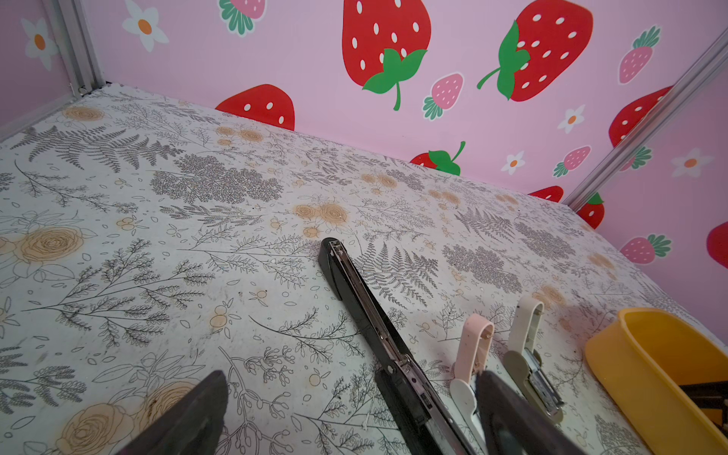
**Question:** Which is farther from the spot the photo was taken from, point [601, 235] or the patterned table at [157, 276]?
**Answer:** point [601, 235]

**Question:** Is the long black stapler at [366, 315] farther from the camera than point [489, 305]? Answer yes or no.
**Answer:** no

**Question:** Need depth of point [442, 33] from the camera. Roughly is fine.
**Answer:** 48 centimeters

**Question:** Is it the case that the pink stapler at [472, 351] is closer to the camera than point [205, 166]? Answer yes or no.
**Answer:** yes

